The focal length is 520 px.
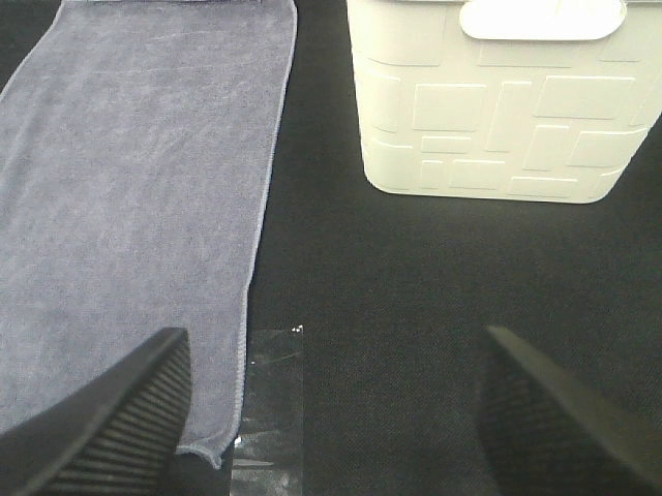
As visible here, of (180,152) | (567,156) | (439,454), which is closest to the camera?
(439,454)

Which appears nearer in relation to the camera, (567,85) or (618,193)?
(567,85)

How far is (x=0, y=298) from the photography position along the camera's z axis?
41.2cm

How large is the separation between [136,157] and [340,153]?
7.87 inches

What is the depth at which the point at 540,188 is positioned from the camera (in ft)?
1.403

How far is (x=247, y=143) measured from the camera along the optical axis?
512 mm

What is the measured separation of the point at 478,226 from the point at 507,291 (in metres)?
0.064

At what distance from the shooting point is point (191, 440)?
1.093ft

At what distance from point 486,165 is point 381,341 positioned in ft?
0.533

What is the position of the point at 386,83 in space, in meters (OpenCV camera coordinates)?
(0.038, -0.100, 0.354)

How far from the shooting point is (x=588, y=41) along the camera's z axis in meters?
0.315

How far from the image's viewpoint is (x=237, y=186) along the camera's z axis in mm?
476

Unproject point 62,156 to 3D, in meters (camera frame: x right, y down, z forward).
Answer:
(-0.264, -0.072, 0.514)

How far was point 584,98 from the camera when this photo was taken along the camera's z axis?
0.348m

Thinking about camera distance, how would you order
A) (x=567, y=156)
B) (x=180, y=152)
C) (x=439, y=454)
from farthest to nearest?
(x=180, y=152)
(x=567, y=156)
(x=439, y=454)

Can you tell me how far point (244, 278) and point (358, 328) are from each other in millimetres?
100

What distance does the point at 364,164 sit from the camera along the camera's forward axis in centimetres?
45.7

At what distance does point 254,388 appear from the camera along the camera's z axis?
0.356 metres

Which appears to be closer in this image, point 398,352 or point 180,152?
point 398,352

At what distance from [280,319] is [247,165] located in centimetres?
17.0

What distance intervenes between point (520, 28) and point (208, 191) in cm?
29.1

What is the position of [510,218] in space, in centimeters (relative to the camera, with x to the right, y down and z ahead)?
(15.0, -0.9, 43.5)
